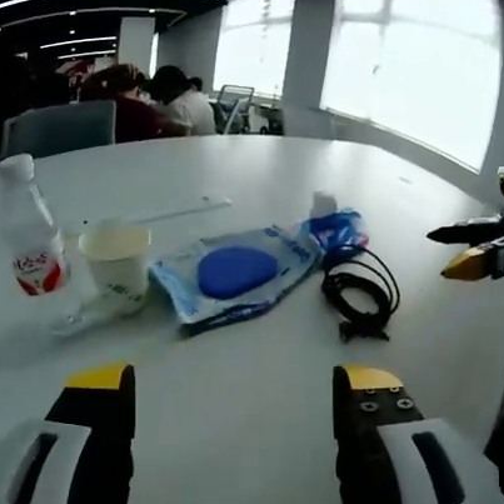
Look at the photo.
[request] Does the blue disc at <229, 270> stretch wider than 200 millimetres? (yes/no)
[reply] No
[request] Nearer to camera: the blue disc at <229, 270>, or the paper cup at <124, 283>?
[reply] paper cup
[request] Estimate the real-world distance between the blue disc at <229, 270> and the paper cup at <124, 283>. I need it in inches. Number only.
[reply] 5.0
